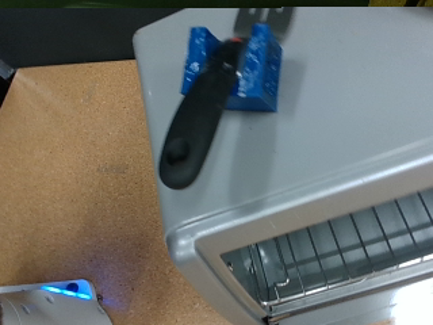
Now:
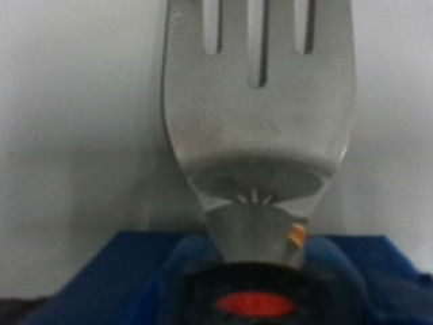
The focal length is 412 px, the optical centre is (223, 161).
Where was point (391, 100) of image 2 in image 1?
[303, 26]
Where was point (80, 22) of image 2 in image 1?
[210, 13]
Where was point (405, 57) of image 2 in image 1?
[310, 13]
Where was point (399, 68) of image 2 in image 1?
[308, 16]
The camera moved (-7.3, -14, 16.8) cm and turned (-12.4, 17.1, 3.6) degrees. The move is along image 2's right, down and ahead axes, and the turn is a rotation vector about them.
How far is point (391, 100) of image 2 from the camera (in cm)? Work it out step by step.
Match in image 1: (303, 26)
Lens distortion: small
Corrected for the turn = (303, 26) rotated by (12.4, -17.1, -3.6) degrees = (168, -82)
Parallax in x = 168 - 391 = -223 px
Pixels from centre = 168 - 223 = -55 px
Depth = (focal length · move right - pixels from centre · move ahead) / parallax = (412 · (-7.3) - (-55) · 16.8) / (-223) = (-3007.6 - (-924)) / (-223) = -2083.6 / (-223) = 9.3 cm
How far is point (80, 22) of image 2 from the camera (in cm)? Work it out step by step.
Match in image 1: (210, 13)
Lens distortion: small
Corrected for the turn = (210, 13) rotated by (12.4, -17.1, -3.6) degrees = (58, -107)
Parallax in y = -107 - 22 = -129 px
Pixels from centre = -107 - 161 = -268 px
Depth = (focal length · move down - pixels from centre · move ahead) / parallax = (412 · (-14) - (-268) · 16.8) / (-129) = (-5768 - (-4502.4)) / (-129) = -1265.6 / (-129) = 9.8 cm
